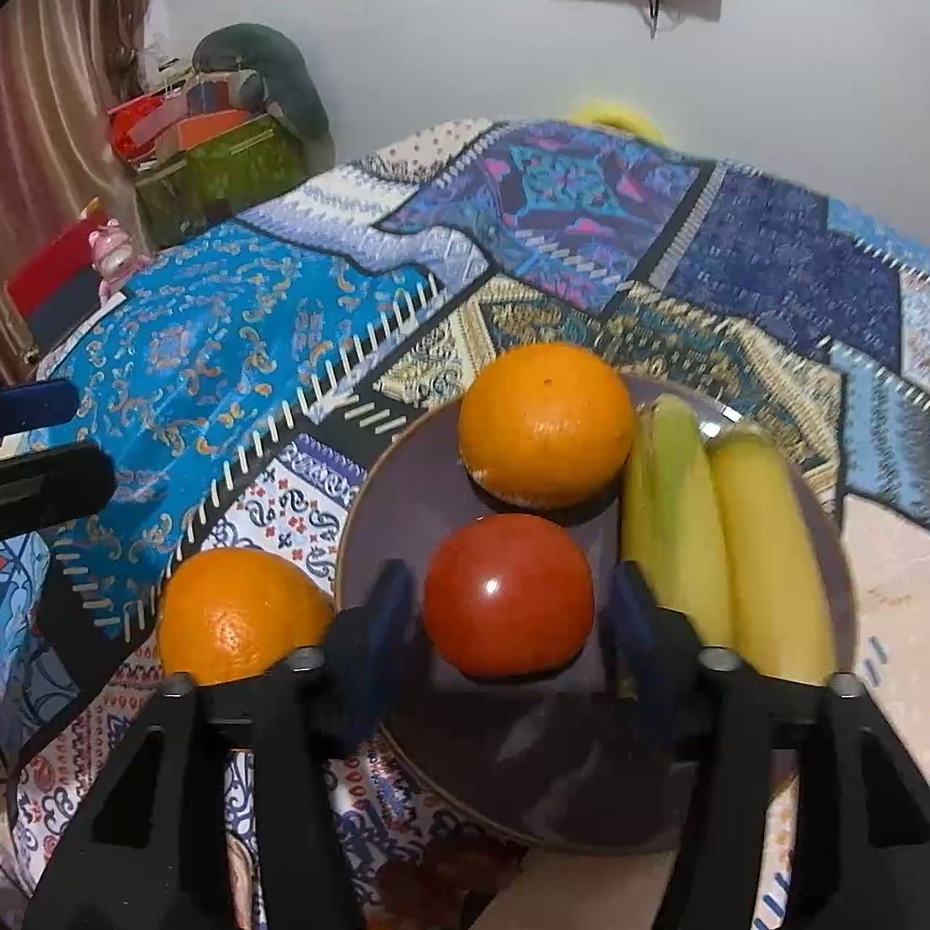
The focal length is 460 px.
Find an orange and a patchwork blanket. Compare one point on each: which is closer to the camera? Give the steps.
Orange: at (546, 424), depth: about 14.5 cm
Patchwork blanket: at (228, 343), depth: about 21.1 cm
Compare the depths: 14.5 < 21.1
Answer: orange
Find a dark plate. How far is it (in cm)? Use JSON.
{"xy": [390, 483], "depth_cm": 16.4}
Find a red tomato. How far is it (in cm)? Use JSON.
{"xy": [509, 594], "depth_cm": 10.6}
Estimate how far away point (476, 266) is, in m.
0.26
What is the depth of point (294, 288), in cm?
24.5
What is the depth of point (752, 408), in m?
0.22
